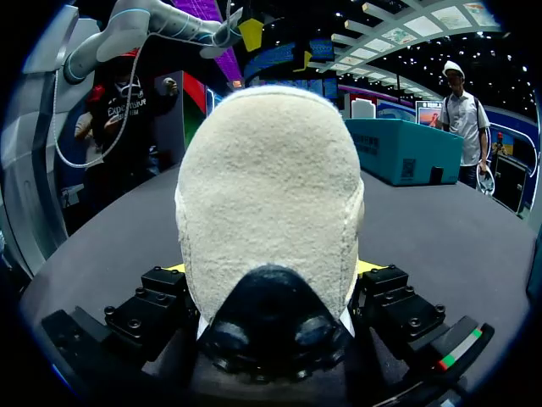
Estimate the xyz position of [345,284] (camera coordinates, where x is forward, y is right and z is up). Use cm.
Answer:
(5.8, 2.6, -3.4)

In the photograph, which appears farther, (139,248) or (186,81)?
(186,81)

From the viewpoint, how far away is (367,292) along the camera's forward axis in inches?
2.68

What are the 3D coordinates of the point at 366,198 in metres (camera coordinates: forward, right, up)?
(0.267, 0.149, -0.006)

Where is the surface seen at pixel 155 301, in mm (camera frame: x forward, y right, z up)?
(53, -50, -44)

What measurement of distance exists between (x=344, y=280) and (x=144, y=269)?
0.170 meters

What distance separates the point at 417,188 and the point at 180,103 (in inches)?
201.90

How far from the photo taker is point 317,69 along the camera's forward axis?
562.6cm

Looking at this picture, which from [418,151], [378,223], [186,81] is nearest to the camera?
[378,223]

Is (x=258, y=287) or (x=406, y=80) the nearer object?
(x=258, y=287)

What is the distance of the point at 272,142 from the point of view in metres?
0.057

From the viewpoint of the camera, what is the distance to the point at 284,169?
5.7cm

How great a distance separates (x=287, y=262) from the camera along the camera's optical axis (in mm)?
56

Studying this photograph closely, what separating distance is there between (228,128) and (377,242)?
17.9cm

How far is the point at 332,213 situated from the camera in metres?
0.059

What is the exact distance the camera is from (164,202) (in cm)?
27.3

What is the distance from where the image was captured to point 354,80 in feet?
17.822

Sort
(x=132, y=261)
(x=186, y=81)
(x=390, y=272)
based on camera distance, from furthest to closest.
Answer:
1. (x=186, y=81)
2. (x=132, y=261)
3. (x=390, y=272)

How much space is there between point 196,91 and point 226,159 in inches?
230.43

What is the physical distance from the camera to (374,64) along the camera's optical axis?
464.9cm

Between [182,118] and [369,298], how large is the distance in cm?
502.1
